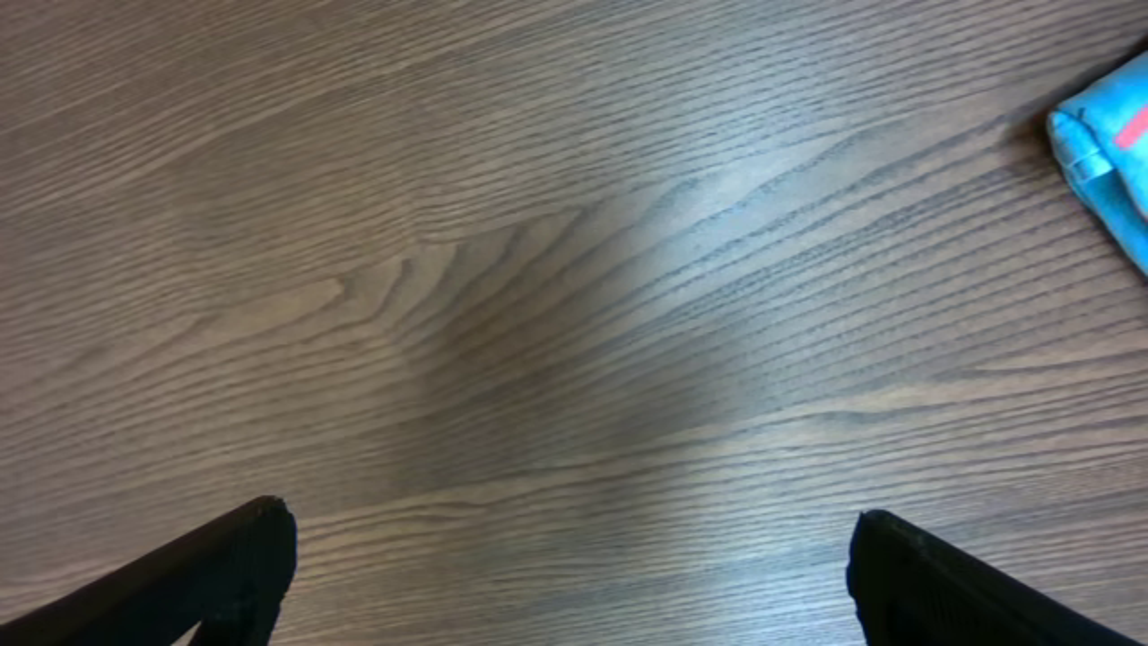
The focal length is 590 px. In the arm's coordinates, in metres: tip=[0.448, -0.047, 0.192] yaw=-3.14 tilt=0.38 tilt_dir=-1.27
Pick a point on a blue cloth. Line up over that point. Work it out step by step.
Blue cloth: at (1098, 122)
Spot straight below the gripper: (619, 355)
Offset right in the picture ≈ 0.188 m
Offset up in the picture ≈ 0.103 m
Picture right, in the arm's axes = (cos(yaw), sin(yaw)) = (cos(-3.14), sin(-3.14)) = (-1.000, -0.002)
Picture up, in the arm's axes = (-sin(yaw), cos(yaw)) = (0.002, -1.000)
Move = offset right × picture right + offset up × picture up = 0.188 × (-1.000, -0.002) + 0.103 × (0.002, -1.000) = (-0.188, -0.103) m
New position = tip + move = (0.448, -0.047) + (-0.188, -0.103) = (0.260, -0.150) m
Distance to move = √((-0.188)² + (-0.103)²) = 0.214 m
Lined up already (within 0.02 m)? 0.214 ≥ 0.02, so no
